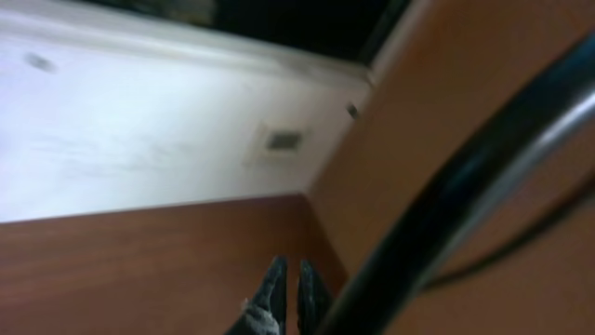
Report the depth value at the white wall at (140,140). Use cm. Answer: around 51.3 centimetres
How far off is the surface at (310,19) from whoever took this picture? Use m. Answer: around 0.569 metres
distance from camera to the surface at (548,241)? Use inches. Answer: around 17.2 inches
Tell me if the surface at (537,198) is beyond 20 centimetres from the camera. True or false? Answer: true
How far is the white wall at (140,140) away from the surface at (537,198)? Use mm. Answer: around 636 millimetres
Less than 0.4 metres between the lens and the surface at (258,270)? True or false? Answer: false
